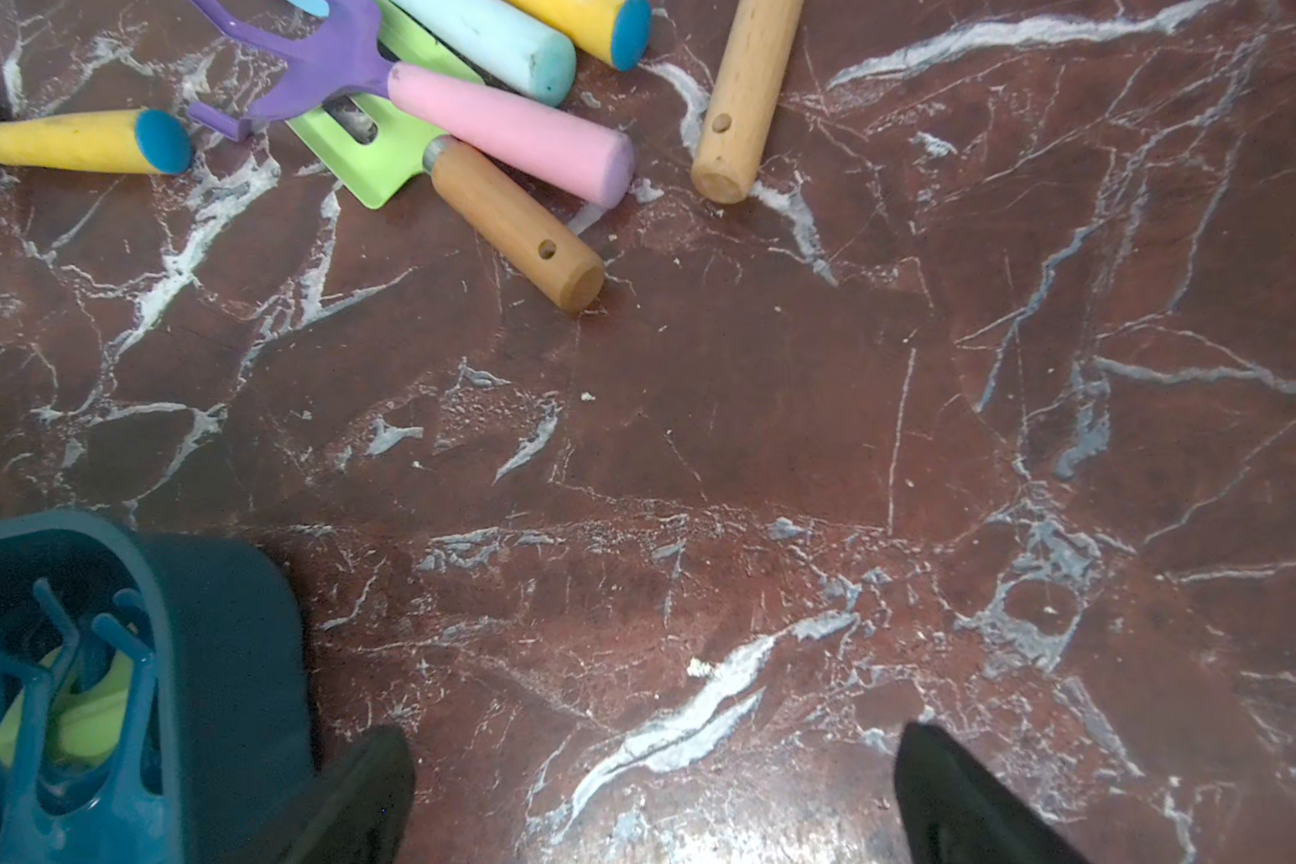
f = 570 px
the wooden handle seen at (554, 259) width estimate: 2.2cm
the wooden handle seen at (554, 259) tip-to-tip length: 9.0cm
